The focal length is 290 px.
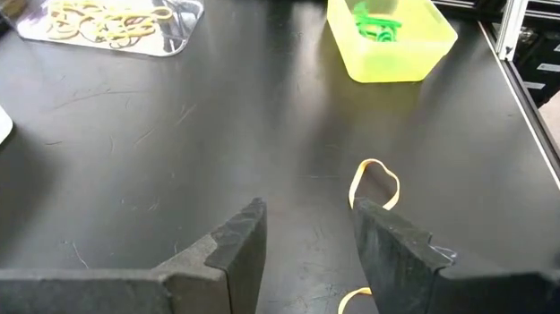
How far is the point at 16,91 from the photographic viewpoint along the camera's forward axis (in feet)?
1.114

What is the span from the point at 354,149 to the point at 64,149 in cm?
30.5

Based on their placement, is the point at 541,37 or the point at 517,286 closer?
the point at 517,286

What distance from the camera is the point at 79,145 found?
30.3 centimetres

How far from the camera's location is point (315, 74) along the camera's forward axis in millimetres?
388

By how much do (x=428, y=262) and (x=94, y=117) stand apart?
362mm

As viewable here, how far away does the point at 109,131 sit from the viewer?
31.5 cm

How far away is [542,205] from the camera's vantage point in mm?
294

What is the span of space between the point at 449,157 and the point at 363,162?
0.341ft

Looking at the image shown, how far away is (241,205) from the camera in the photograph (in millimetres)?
275

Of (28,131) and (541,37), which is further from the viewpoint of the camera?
(541,37)

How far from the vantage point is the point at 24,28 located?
40.0 centimetres

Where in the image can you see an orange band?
[374, 182]

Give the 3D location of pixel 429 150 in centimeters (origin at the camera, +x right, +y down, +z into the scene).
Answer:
(17.0, -0.7, 32.6)

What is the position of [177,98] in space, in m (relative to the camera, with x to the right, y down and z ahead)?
(-0.122, -0.069, 0.348)

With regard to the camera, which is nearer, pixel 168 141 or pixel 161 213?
pixel 161 213

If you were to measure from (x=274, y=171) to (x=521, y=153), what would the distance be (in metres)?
0.291

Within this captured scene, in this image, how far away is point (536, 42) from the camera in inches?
20.18
